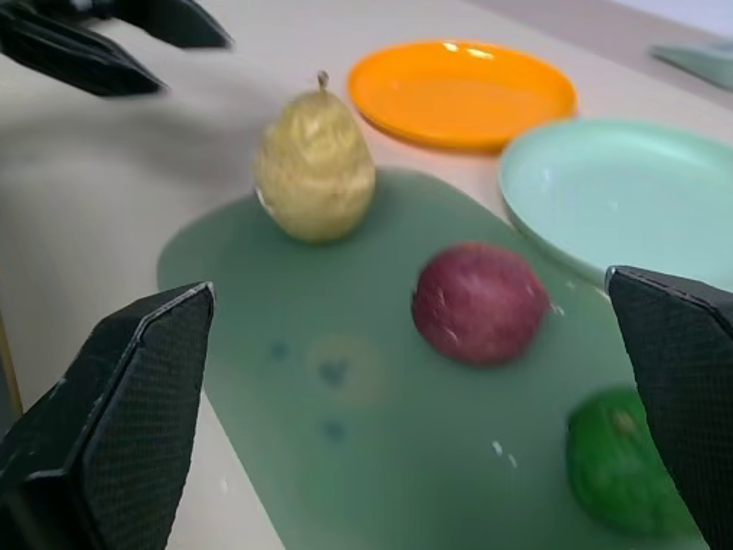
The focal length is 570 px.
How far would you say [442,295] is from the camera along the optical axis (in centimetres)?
26.2

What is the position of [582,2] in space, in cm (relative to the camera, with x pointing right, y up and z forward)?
(28.9, 36.6, 75.4)

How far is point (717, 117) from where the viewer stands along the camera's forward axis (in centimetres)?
49.8

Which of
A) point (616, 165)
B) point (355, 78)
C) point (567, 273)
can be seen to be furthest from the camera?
point (355, 78)

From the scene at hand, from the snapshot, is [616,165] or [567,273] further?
[616,165]

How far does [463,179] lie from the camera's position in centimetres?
41.0

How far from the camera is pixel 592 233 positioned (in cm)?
36.1

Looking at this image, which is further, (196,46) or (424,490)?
(196,46)

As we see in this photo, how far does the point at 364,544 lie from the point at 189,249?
0.20 m

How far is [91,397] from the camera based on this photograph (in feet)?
0.20

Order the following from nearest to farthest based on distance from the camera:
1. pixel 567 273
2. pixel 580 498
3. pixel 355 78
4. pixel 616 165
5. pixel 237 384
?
pixel 580 498
pixel 237 384
pixel 567 273
pixel 616 165
pixel 355 78

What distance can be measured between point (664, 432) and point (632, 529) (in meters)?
0.15

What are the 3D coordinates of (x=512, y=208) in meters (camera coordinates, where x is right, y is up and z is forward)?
(0.093, 0.042, 0.362)

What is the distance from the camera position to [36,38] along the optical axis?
0.25 m

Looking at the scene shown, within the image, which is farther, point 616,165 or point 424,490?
point 616,165

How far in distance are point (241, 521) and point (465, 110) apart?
383 mm

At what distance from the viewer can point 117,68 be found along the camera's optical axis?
25.2 centimetres

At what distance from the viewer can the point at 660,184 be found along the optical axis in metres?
0.41

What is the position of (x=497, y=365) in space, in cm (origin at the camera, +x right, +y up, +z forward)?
(6.3, -4.4, 27.9)

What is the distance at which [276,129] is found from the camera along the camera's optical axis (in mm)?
312

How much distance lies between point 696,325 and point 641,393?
20 mm

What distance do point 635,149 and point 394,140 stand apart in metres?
0.19

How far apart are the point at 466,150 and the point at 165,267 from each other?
24.4cm
